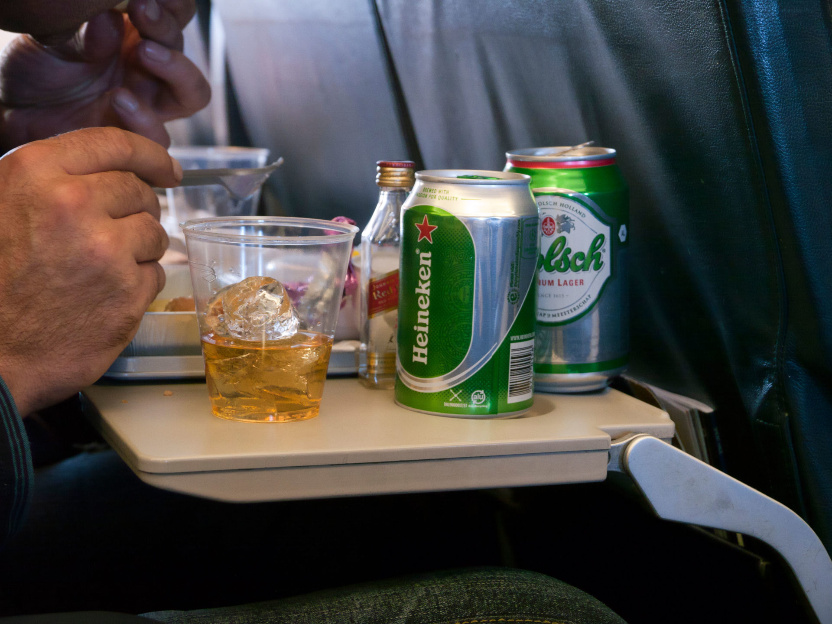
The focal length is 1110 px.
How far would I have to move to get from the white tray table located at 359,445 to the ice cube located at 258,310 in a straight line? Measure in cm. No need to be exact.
approx 8 cm
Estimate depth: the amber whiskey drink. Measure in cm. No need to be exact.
Estimated at 51 cm.
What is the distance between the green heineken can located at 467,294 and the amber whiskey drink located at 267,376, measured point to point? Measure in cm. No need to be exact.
Approximately 10 cm.
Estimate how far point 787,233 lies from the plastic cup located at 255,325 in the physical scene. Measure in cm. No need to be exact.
25 cm or so.
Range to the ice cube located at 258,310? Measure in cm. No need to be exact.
Close to 52 cm.
